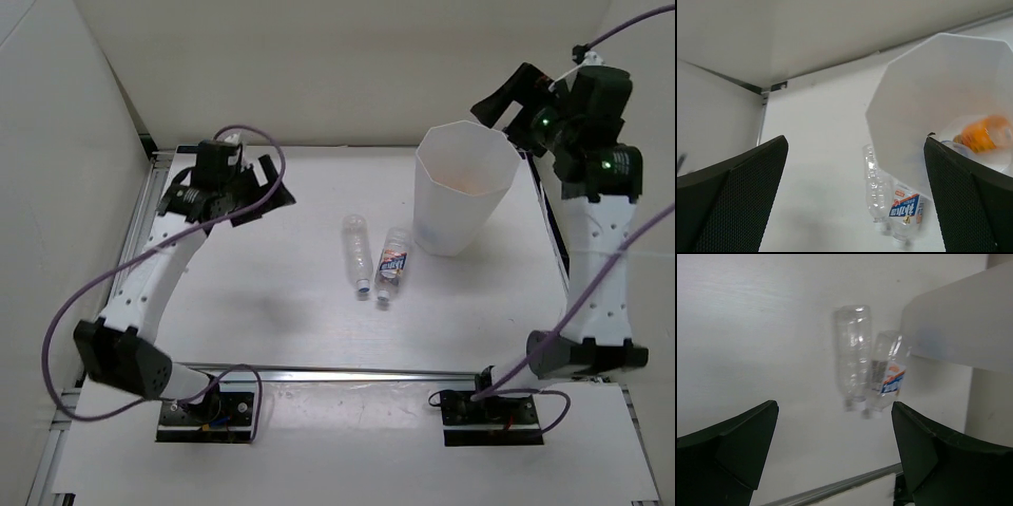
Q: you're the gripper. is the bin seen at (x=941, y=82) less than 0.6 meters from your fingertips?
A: Yes.
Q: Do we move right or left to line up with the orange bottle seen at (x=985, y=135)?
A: Right.
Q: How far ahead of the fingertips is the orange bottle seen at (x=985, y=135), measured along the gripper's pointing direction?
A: 0.175 meters.
